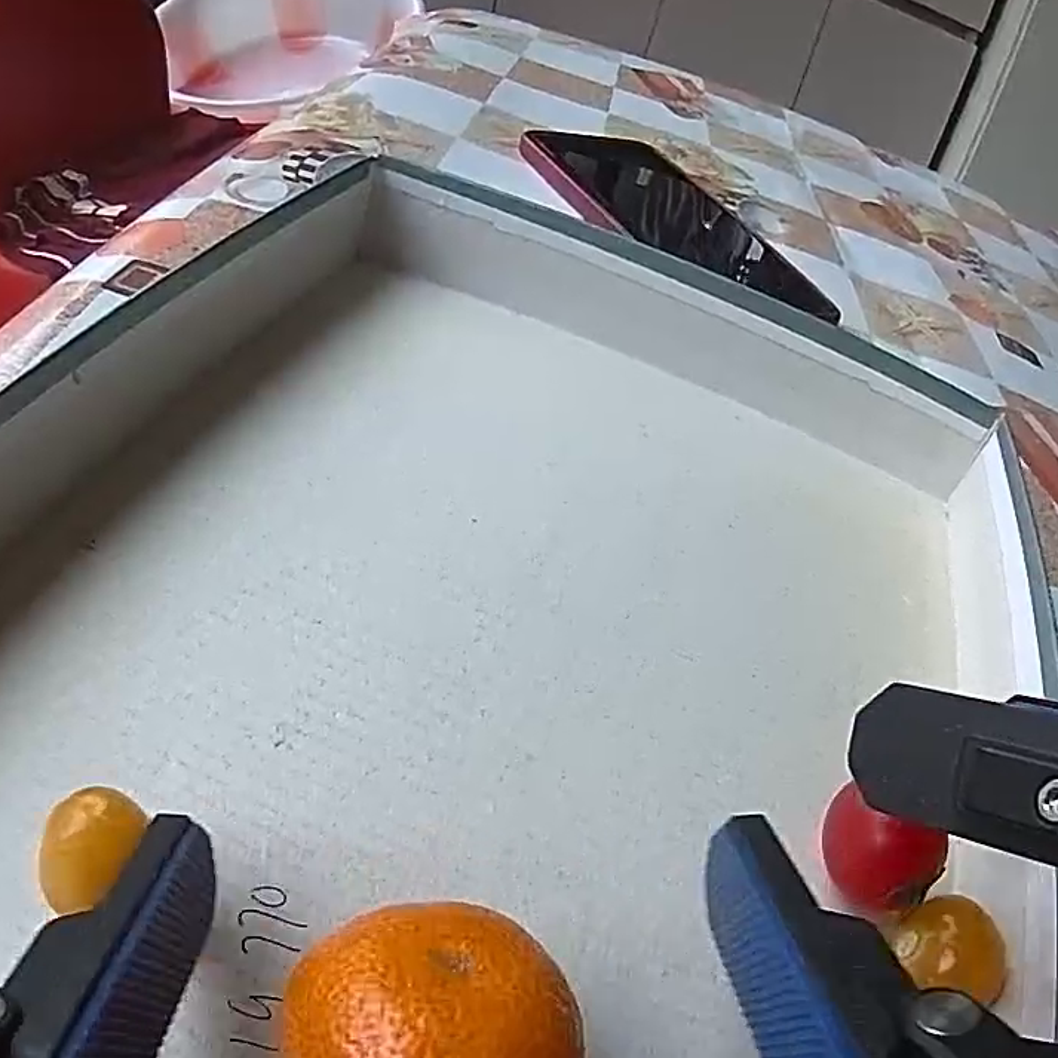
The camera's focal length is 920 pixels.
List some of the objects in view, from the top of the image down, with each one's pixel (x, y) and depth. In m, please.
black smartphone: [629, 187]; 0.358 m
yellow cherry tomato: [88, 839]; 0.114 m
yellow cherry tomato: [944, 941]; 0.130 m

